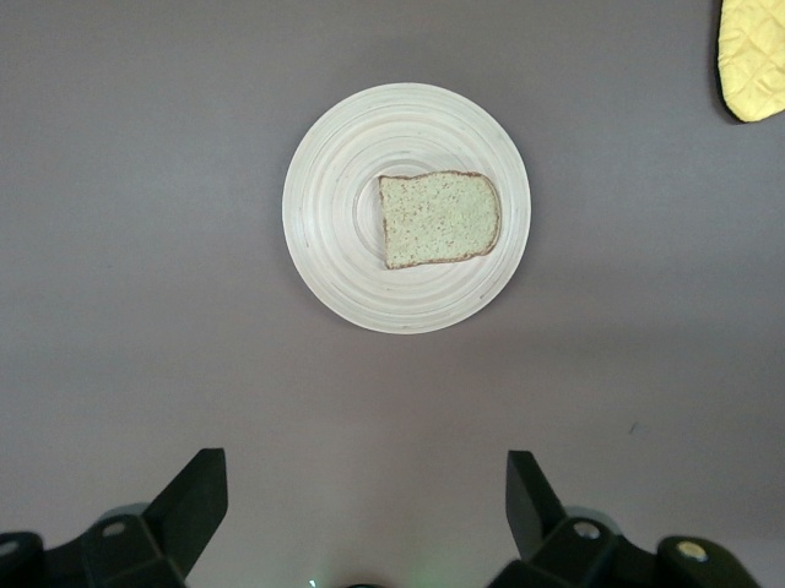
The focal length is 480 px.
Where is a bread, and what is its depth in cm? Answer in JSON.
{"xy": [443, 214], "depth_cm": 58.3}
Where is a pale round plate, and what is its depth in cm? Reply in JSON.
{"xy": [394, 129], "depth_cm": 57.9}
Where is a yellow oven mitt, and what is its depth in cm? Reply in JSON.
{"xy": [751, 55], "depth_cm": 55.6}
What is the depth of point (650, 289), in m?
0.622
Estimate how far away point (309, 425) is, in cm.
67.0
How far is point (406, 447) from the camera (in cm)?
67.1
